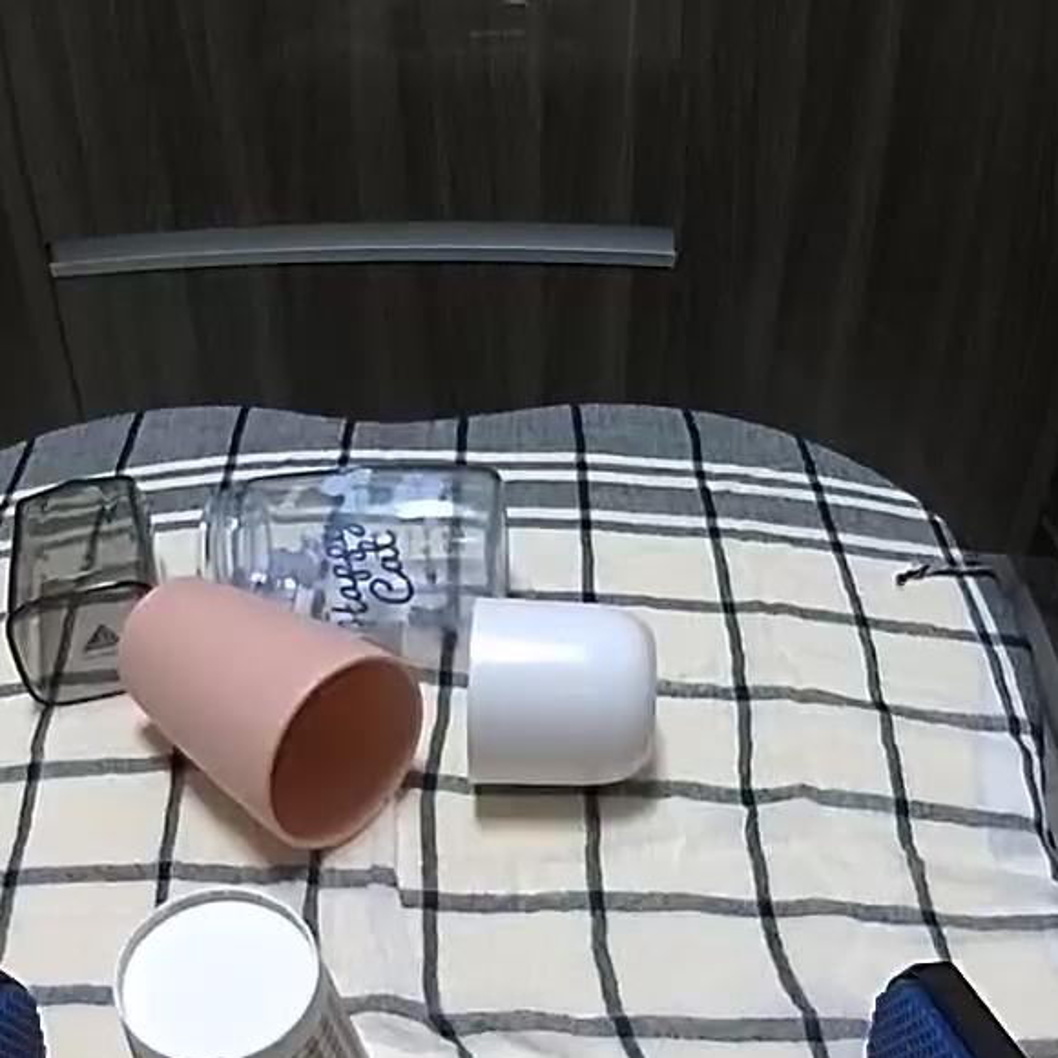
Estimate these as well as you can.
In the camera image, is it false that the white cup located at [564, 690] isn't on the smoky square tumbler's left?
No

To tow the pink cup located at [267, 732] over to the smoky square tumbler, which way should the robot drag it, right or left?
Left

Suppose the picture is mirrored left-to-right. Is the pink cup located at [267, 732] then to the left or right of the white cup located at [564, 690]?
Right

